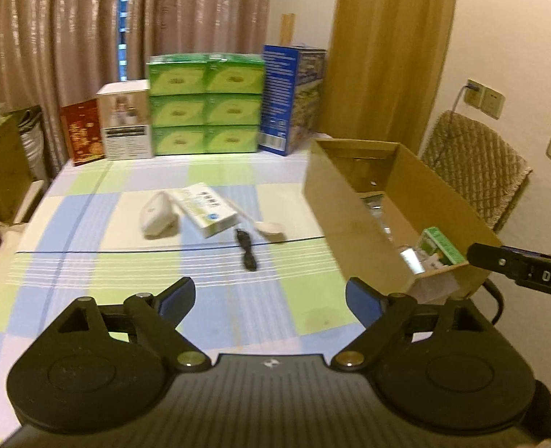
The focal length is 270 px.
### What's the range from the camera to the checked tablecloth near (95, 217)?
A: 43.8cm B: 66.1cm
A: 43.8cm

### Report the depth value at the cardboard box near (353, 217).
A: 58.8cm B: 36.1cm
B: 36.1cm

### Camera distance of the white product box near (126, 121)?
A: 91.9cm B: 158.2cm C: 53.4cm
C: 53.4cm

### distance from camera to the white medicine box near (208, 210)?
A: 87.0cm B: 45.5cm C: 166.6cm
B: 45.5cm

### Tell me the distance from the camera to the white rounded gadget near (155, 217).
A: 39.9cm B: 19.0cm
A: 39.9cm

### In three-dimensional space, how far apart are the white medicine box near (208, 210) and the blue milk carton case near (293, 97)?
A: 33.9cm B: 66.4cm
A: 33.9cm

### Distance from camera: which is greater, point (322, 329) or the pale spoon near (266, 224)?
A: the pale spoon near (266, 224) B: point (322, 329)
A: the pale spoon near (266, 224)

